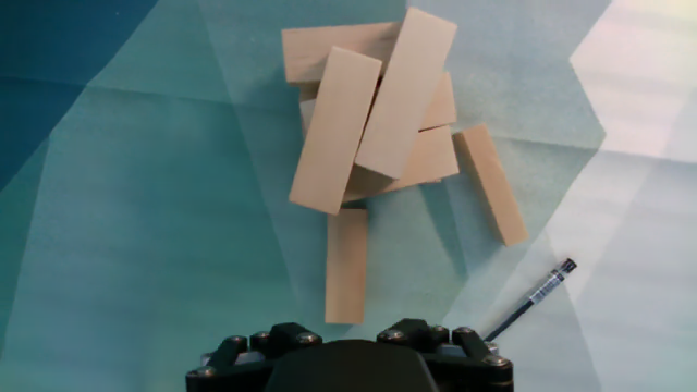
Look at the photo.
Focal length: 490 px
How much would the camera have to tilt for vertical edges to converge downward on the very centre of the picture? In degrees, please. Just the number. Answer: 9
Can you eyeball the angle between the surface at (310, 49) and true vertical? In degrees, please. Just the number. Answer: 80
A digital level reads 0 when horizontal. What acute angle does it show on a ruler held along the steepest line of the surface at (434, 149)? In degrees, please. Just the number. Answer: 3
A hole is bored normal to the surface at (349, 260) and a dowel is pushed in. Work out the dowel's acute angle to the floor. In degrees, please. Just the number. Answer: 87
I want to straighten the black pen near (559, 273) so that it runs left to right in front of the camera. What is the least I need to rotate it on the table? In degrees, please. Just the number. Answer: 47
